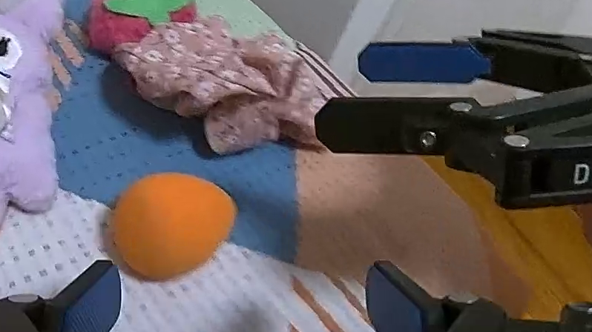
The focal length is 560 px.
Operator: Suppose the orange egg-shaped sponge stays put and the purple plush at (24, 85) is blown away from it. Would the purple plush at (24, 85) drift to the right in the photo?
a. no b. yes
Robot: a
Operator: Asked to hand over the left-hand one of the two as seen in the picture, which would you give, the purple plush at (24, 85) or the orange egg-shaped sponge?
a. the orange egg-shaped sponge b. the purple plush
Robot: b
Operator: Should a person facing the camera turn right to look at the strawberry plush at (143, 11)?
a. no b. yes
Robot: b
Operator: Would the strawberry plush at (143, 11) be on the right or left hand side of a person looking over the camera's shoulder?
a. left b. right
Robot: a
